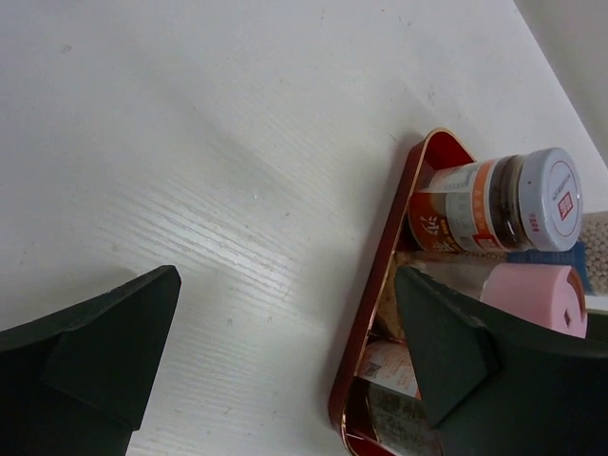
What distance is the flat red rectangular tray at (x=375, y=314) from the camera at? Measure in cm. Depth: 24.0 centimetres.
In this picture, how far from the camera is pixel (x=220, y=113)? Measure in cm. Roughly 19.8 centimetres from the viewpoint.
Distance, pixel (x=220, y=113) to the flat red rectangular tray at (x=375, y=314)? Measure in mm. Straight line: 155 millimetres.
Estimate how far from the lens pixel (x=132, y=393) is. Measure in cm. Somewhere near 11.3 centimetres.
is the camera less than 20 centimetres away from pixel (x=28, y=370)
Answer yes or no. yes
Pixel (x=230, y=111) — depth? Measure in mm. The depth is 201 millimetres.
